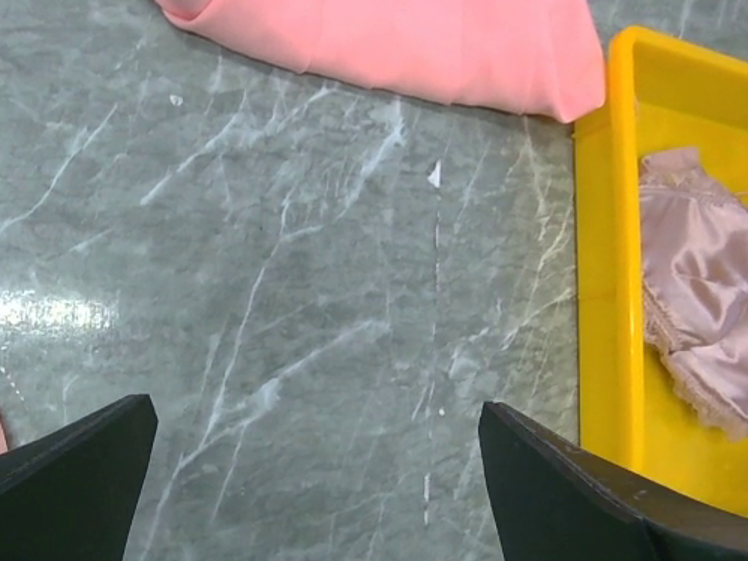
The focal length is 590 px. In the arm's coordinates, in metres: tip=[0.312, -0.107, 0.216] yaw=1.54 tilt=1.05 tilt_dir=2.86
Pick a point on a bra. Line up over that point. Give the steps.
Bra: pixel (732, 324)
Spot straight below the gripper: (186, 410)
Gap right in the image ≈ 0.407 m
Gap up in the image ≈ 0.073 m
Image right, in the arm's axes = (cos(yaw), sin(yaw)) = (cos(1.54), sin(1.54)) = (0.031, 1.000)
Image up, in the arm's axes = (-sin(yaw), cos(yaw)) = (-1.000, 0.031)
Move = gap right × image right + gap up × image up = 0.407 × (0.031, 1.000) + 0.073 × (-1.000, 0.031) = (-0.060, 0.409) m
Goal = tip + move = (0.312, -0.107) + (-0.060, 0.409) = (0.252, 0.302) m
Length of the move = √((-0.060)² + 0.409²) = 0.413 m
Lined up already (within 0.02 m)? 0.413 ≥ 0.02, so no
